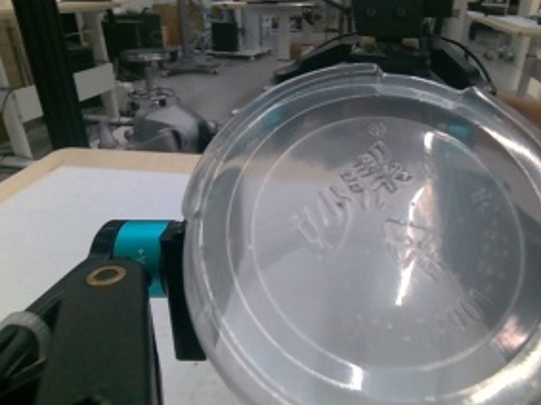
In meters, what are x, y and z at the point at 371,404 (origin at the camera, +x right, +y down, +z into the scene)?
(0.016, 0.031, 0.062)

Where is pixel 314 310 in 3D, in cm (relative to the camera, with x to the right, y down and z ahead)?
(0.8, 1.8, 7.0)

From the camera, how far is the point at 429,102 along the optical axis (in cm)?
7.4

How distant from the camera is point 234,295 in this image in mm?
71

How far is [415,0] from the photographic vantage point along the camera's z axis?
0.232 m

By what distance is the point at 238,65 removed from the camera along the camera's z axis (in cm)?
448.1

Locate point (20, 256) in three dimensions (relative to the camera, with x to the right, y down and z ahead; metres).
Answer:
(-0.239, 0.052, 0.421)

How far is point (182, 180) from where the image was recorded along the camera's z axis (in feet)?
1.861

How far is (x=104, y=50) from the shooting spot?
2605 mm

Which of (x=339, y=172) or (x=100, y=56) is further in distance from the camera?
(x=100, y=56)

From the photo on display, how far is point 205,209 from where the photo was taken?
0.074 m

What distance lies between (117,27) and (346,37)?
3.759 meters

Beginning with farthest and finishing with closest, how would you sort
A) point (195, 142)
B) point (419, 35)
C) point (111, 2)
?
point (111, 2)
point (195, 142)
point (419, 35)

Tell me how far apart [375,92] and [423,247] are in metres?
0.030

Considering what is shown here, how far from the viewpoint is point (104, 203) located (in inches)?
20.18

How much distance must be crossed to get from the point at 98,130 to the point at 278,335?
2.587 m

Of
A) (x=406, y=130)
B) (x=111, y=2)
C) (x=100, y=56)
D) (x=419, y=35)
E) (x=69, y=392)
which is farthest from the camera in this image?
(x=100, y=56)

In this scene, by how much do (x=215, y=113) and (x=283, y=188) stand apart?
9.530 feet

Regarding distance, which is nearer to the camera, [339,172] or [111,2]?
[339,172]

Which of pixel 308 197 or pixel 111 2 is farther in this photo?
pixel 111 2

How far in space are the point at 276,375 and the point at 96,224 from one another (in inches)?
17.50

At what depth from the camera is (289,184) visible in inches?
3.01
